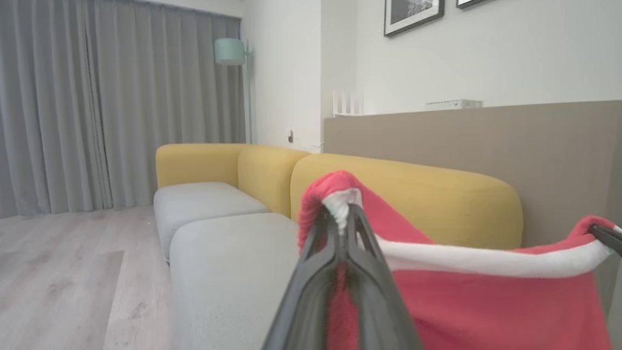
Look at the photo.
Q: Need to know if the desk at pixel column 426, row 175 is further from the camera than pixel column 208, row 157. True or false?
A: Not visible.
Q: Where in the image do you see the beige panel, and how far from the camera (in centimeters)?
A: column 498, row 140, 91 cm
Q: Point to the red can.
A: Red can not found.
